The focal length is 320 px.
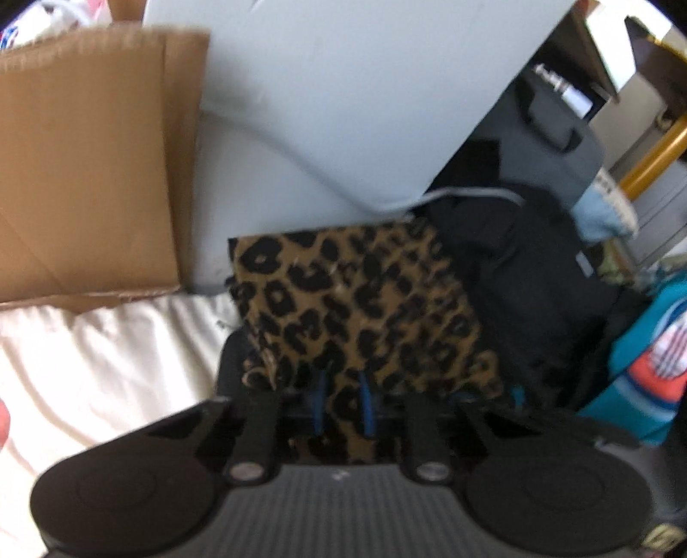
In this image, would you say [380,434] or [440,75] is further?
[440,75]

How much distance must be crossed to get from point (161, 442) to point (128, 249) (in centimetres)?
16.4

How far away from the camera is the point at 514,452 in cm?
6.0

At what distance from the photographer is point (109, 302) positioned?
7.98 inches

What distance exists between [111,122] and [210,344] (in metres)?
0.167

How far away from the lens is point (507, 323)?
0.328m

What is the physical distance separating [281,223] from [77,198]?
158mm

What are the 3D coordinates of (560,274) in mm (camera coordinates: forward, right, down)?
(327, 271, -34)

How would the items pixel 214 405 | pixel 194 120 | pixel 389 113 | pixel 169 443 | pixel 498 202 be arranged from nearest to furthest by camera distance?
pixel 169 443 < pixel 214 405 < pixel 194 120 < pixel 389 113 < pixel 498 202

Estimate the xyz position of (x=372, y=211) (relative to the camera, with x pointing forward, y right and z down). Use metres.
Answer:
(0.279, 0.027, -0.082)

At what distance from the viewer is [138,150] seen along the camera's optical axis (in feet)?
0.371

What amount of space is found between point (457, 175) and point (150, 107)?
1.326ft

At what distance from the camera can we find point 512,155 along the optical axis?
417mm

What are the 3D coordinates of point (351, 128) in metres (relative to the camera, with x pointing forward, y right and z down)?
(0.195, 0.006, -0.119)

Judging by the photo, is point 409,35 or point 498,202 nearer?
point 409,35

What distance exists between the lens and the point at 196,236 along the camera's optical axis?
0.216 m

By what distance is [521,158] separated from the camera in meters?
0.413

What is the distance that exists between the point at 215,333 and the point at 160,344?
0.144 feet

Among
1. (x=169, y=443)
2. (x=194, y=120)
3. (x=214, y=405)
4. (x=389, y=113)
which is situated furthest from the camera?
(x=389, y=113)

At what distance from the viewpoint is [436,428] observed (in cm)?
7.6

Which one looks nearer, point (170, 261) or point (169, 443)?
point (169, 443)

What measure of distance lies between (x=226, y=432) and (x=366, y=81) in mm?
200

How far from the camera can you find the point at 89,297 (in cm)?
19.4
